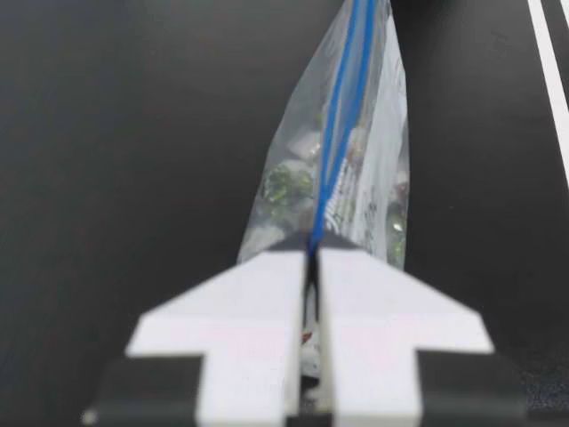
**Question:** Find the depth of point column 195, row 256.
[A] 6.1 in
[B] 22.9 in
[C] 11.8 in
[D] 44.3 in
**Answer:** [C] 11.8 in

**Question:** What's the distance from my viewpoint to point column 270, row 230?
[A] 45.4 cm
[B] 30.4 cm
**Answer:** [B] 30.4 cm

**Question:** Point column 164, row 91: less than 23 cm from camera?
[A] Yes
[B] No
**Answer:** [B] No

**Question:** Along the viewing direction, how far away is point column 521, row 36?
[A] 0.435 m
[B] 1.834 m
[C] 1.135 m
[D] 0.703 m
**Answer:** [A] 0.435 m

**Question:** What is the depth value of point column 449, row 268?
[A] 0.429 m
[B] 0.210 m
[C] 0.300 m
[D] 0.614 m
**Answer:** [C] 0.300 m

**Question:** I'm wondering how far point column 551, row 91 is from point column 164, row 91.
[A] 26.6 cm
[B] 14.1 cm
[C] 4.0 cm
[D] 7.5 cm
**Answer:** [A] 26.6 cm

